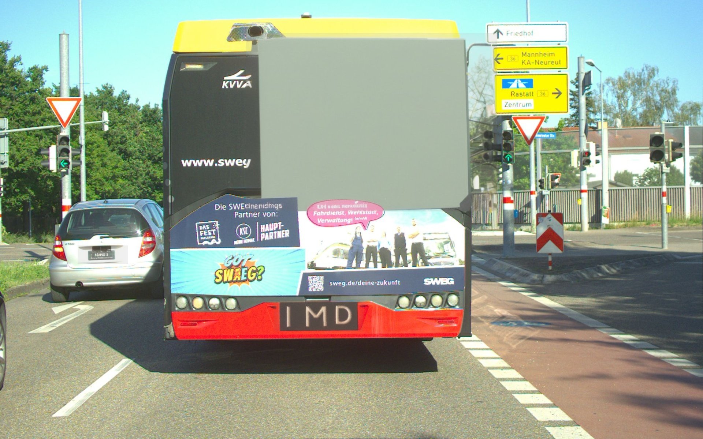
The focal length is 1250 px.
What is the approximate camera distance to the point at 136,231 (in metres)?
18.8

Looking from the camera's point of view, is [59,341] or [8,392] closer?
[8,392]

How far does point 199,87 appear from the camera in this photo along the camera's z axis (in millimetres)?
10037

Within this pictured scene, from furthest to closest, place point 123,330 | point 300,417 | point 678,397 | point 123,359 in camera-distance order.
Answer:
1. point 123,330
2. point 123,359
3. point 678,397
4. point 300,417

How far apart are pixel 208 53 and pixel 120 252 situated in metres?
9.40

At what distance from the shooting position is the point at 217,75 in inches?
395

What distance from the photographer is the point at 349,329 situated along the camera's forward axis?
1009cm

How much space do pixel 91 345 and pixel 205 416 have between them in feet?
16.1

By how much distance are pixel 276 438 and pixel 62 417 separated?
68.0 inches

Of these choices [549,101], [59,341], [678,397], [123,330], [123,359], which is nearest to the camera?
[678,397]

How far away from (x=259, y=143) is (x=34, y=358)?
406 cm

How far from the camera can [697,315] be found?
16.8 meters

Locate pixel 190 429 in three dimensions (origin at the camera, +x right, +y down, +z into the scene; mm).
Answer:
(-1055, 1423, 8375)

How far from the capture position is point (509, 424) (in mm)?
8642

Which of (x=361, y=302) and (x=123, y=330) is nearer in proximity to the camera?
(x=361, y=302)

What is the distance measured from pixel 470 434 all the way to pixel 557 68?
76.1ft

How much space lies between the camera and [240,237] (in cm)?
1007

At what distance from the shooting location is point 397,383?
10528 millimetres

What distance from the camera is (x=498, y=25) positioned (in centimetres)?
3059

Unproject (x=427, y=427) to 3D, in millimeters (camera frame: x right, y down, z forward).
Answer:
(533, 1443, 8553)

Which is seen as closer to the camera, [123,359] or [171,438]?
[171,438]

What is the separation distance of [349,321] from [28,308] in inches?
383

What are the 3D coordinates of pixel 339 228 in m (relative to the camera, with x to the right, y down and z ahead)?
(-0.08, 0.11, 10.51)
